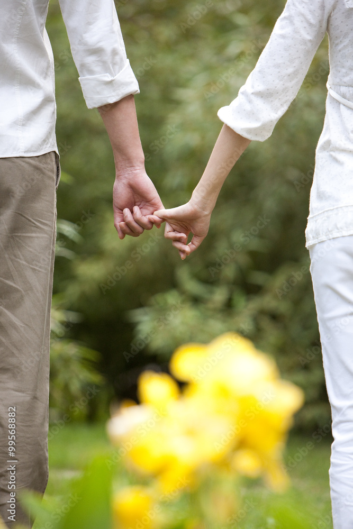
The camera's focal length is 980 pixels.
narrower than 0.08 metres, the yellow flower at (156, 388)? (yes/no)
yes
When you look at this photo, can you tell me which of the two, the yellow flower at (156, 388) or the shirt cuff at (108, 87), is positioned farther away from the camera that took it?
the shirt cuff
